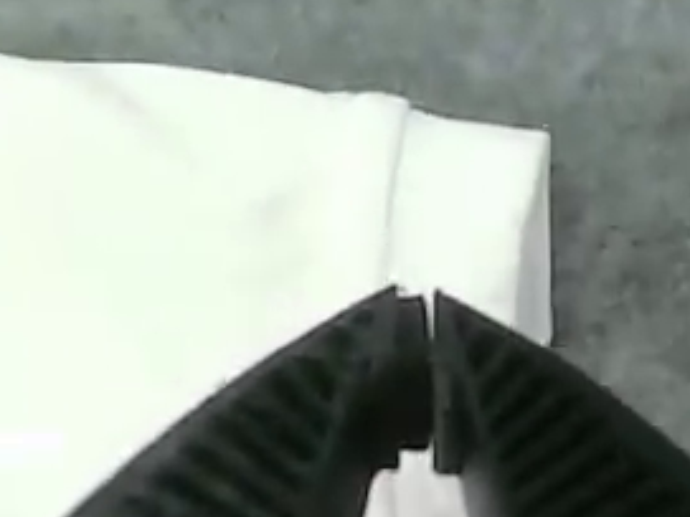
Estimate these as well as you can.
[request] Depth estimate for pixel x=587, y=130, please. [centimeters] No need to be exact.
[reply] Close to 15 cm.
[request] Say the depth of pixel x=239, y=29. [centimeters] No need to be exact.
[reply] Approximately 16 cm.
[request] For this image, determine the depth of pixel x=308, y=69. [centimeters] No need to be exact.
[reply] Looks like 16 cm.
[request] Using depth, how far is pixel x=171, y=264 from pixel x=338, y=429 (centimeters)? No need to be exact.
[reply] They're about 6 cm apart.
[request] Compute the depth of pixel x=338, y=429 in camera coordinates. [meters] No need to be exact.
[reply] About 0.11 m from the camera.
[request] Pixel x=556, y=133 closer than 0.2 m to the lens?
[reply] Yes.
